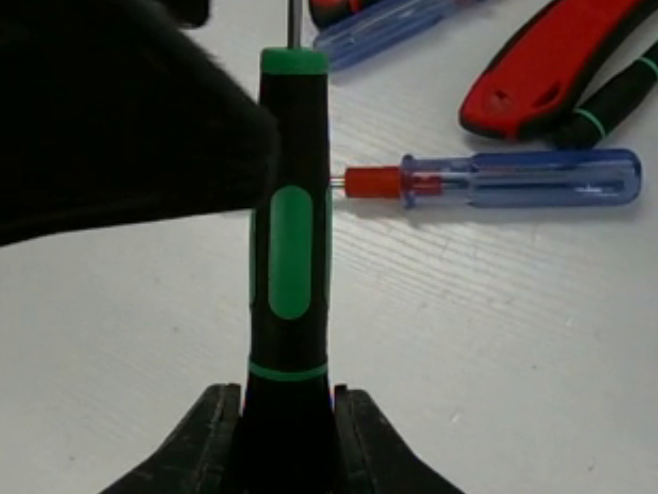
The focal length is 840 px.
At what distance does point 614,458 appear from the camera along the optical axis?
316mm

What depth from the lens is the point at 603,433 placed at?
320 mm

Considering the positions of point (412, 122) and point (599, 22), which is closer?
point (599, 22)

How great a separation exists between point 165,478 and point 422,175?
0.870ft

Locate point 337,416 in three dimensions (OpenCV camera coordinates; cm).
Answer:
(0.1, 2.5, 12.4)

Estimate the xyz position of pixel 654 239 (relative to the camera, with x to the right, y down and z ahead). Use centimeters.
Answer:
(12.9, -0.3, 34.0)

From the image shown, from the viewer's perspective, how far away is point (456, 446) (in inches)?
12.97

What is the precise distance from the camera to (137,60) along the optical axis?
0.296 ft

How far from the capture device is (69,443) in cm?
36.3

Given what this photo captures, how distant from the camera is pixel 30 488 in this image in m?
0.36

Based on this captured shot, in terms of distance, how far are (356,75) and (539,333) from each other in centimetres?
14.5

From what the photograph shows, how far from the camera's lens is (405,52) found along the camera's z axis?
15.38 inches

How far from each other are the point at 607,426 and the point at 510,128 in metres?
0.12

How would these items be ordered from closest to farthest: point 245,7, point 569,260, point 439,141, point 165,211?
point 165,211 < point 569,260 < point 439,141 < point 245,7

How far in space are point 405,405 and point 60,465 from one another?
15.4 cm

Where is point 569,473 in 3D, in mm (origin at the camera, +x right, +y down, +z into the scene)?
(91, 86, 318)

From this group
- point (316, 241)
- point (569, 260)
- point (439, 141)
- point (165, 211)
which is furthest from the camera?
point (439, 141)

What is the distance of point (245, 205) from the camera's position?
0.11 m

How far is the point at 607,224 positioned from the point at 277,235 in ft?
0.82

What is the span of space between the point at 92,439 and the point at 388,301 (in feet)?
0.47

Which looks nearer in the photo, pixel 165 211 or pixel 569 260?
pixel 165 211

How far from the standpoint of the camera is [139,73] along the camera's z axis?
0.09 meters

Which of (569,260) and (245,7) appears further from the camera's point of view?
(245,7)
